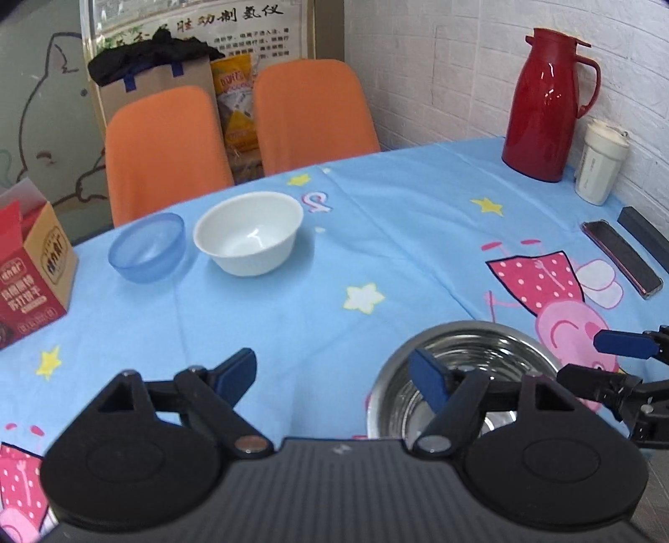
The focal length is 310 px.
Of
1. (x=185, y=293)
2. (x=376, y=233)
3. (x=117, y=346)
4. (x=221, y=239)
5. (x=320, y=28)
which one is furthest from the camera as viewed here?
(x=320, y=28)

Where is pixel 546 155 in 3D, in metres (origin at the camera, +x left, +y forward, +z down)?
(-0.357, 0.440, -0.218)

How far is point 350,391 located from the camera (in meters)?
0.216

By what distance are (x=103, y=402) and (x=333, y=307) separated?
217 millimetres

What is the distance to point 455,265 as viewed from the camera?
307mm

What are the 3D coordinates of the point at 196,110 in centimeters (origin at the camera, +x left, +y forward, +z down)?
(38.7, 65.3, -43.2)

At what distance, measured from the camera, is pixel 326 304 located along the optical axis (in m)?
0.275

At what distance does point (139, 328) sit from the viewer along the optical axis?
9.91 inches

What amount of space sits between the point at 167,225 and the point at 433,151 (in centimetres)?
45.9

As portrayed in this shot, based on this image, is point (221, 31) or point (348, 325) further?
point (221, 31)

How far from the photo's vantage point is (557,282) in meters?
0.288

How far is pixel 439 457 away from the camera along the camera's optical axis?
56mm

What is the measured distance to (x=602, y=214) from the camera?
394 mm

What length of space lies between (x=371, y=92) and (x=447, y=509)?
125.9 centimetres

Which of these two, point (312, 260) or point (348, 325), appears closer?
point (348, 325)

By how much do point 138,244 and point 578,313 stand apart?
0.503m

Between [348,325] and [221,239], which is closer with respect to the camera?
[348,325]

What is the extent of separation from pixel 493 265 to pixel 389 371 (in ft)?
0.644

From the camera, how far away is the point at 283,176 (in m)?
0.458

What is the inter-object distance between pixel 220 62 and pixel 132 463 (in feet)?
4.183

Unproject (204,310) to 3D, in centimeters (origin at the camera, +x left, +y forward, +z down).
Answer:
(13.3, 27.1, 3.1)

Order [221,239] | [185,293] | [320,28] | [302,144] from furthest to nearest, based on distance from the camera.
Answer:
[320,28] → [302,144] → [221,239] → [185,293]

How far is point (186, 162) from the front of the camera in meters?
0.700
